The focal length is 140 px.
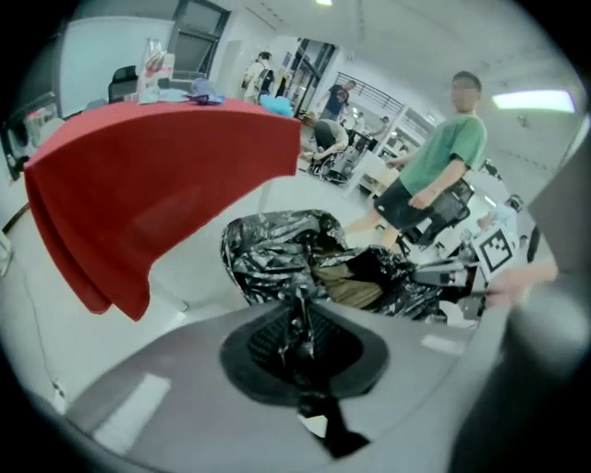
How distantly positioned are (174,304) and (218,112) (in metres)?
0.841

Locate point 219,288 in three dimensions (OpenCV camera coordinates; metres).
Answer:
(-0.431, 0.317, 0.685)

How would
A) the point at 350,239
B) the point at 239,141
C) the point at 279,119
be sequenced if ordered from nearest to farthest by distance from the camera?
the point at 239,141, the point at 279,119, the point at 350,239

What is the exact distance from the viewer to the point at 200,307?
1.910ft

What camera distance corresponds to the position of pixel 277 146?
484 millimetres

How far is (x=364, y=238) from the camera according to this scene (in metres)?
1.568

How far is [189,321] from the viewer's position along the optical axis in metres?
0.516

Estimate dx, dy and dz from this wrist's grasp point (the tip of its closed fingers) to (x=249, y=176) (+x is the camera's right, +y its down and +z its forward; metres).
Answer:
(-0.172, -0.247, 0.344)

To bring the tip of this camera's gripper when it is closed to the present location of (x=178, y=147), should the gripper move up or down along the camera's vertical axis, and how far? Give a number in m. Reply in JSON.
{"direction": "up", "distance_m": 0.210}

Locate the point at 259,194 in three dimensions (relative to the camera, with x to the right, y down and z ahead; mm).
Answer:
(-386, -386, 1371)

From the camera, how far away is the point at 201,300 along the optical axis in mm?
604

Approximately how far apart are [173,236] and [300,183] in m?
1.764

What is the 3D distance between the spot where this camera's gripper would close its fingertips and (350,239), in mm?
1477

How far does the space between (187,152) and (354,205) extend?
2.165m

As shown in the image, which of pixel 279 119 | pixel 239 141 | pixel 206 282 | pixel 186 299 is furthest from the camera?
pixel 206 282

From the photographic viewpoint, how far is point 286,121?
1.448 ft

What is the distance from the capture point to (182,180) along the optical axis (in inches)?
9.30

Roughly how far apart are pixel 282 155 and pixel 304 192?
120.8 centimetres

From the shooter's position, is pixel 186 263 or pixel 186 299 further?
pixel 186 263

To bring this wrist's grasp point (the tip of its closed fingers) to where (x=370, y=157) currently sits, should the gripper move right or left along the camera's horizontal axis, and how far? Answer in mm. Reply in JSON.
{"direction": "right", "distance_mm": 975}

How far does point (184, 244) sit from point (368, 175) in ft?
7.073

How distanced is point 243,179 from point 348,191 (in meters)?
1.862

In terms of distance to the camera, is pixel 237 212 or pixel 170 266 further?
pixel 237 212

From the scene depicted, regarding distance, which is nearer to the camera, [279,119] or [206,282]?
[279,119]

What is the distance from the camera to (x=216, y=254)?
2.641 ft

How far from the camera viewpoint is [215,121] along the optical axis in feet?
0.726

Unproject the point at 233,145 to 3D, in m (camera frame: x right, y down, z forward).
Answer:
(-0.164, -0.224, 0.307)
